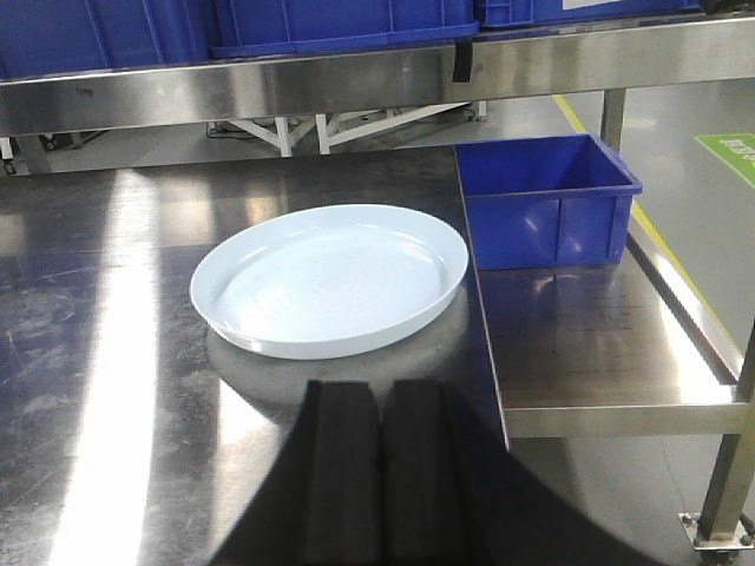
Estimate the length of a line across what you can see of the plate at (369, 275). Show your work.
True size ≈ 17.3 cm
Endpoints: (192, 301), (467, 262)
Apparent size = √((467 - 192)² + (301 - 262)²) = 278 px
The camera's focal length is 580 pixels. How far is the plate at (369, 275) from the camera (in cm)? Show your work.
Depth = focal length × true size / apparent size = 580 × 17.3 / 278 = 36.1 cm
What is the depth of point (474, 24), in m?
0.730
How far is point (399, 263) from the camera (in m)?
0.411
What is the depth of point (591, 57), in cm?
56.8
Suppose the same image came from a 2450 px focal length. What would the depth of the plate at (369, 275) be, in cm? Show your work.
Depth = focal length × true size / apparent size = 2450 × 17.3 / 278 = 152.5 cm
